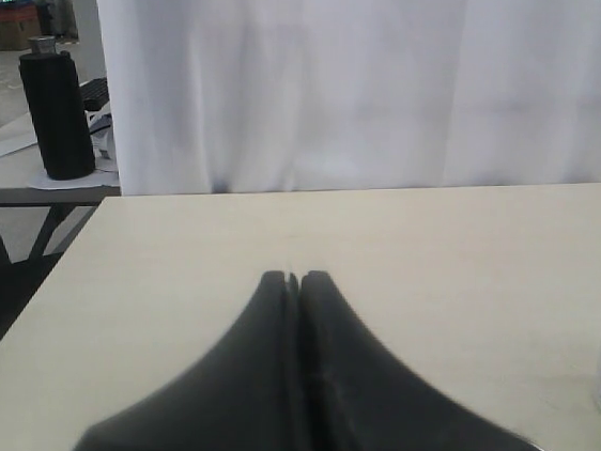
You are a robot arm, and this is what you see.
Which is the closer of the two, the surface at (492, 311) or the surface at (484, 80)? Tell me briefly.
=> Pretty sure it's the surface at (492, 311).
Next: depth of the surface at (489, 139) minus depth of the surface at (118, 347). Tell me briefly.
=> by 229 mm
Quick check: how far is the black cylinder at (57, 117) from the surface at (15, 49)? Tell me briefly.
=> Around 4302 mm.
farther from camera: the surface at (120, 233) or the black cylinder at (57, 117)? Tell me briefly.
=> That would be the black cylinder at (57, 117).
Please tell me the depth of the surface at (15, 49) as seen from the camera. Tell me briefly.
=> Its depth is about 4285 mm.
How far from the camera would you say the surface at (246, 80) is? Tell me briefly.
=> 610 mm, roughly.
